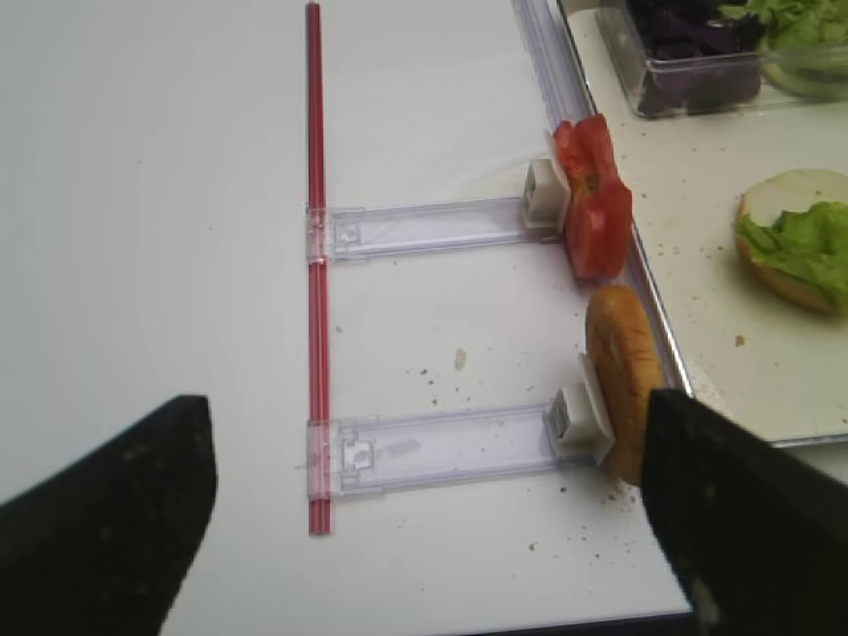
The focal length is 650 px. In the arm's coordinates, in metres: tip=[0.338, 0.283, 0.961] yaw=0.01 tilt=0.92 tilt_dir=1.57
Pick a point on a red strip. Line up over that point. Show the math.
Red strip: at (319, 327)
Going straight down, the gripper lands at: (420, 581)
Error right in the picture ~ -0.056 m
Error up in the picture ~ 0.131 m
Picture right, in the arm's axes = (cos(yaw), sin(yaw)) = (cos(0.01), sin(0.01)) = (1.000, 0.010)
Picture up, in the arm's axes = (-sin(yaw), cos(yaw)) = (-0.010, 1.000)
Move = error right * picture right + error up * picture up = -0.056 * (1.000, 0.010) + 0.131 * (-0.010, 1.000) = (-0.057, 0.130) m
Target = tip + move = (0.338, 0.283) + (-0.057, 0.130) = (0.281, 0.413) m
Length of the move = sqrt((-0.057)**2 + 0.130**2) = 0.142 m
Lined up to begin with (within 0.02 m)? 0.142 >= 0.02, so no
